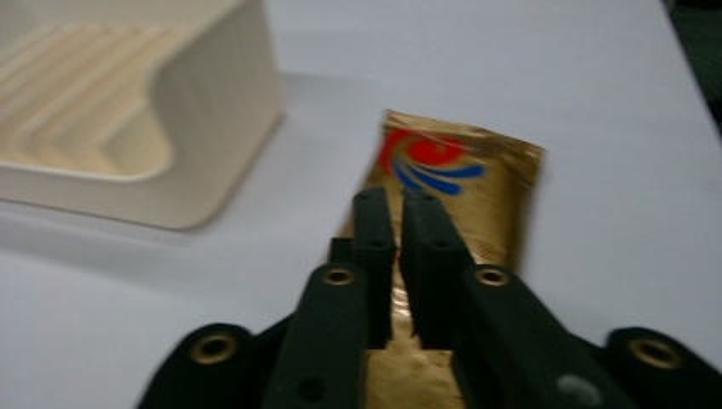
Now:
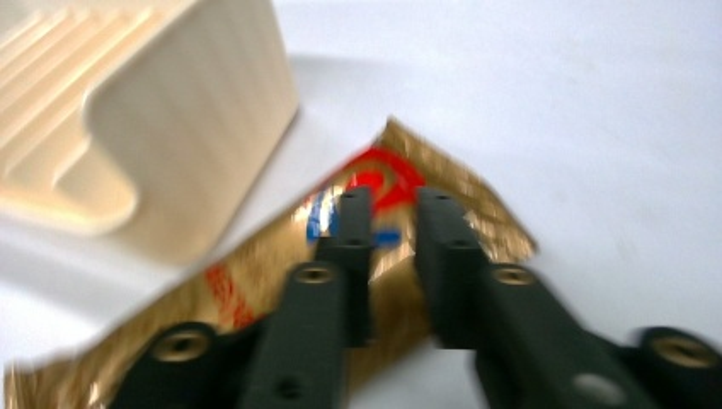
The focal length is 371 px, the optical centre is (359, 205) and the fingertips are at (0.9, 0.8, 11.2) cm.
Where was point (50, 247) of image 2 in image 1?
[55, 223]
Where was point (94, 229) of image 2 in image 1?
[134, 179]
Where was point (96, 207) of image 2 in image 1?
[127, 170]
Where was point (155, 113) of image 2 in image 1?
[189, 93]
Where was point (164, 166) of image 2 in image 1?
[191, 135]
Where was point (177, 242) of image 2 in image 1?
[190, 204]
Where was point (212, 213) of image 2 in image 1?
[216, 185]
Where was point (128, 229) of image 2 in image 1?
[161, 180]
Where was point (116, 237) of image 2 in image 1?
[148, 188]
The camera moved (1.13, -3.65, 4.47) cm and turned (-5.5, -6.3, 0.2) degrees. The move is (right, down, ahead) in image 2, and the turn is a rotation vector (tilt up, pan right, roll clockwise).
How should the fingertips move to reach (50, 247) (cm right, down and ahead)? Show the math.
In image 1: (55, 223)
Lens distortion: small
Without the rotation = (55, 223) rotated by (5.5, 6.3, -0.2) degrees = (118, 188)
Disparity in x = 118 - 50 = 68 px
Pixels from centre = 118 - 359 = -241 px
Depth = (focal length * move right - pixels from centre * move ahead) / disparity = (371 * 1.13 - (-241) * 4.47) / 68 = (419.23 - (-1077.27)) / 68 = 1496.5 / 68 = 22.0 cm
Right of the camera ≈ -18.5 cm
Down from the camera ≈ 2.6 cm
Offset = (right, down, depth) - fingertips = (-18.5, 2.6, 22.0) - (0.9, 0.8, 11.2) = (-19.4, 1.8, 10.8) cm
Between the fingers? no
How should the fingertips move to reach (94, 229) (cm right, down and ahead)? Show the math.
In image 1: (134, 179)
Lens distortion: small
Without the rotation = (134, 179) rotated by (5.5, 6.3, -0.2) degrees = (184, 146)
Disparity in x = 184 - 94 = 90 px
Pixels from centre = 184 - 359 = -175 px
Depth = (focal length * move right - pixels from centre * move ahead) / disparity = (371 * 1.13 - (-175) * 4.47) / 90 = (419.23 - (-782.25)) / 90 = 1201.48 / 90 = 13.3 cm
Right of the camera = (x - centre x) * depth / focal length = (94 - 359) * 13.3 / 371 = -9.5 cm
Down from the camera = (y - centre y) * depth / focal length = (229 - 205) * 13.3 / 371 = 0.9 cm
Offset = (right, down, depth) - fingertips = (-9.5, 0.9, 13.3) - (0.9, 0.8, 11.2) = (-10.4, 0.1, 2.1) cm
Between the fingers? no
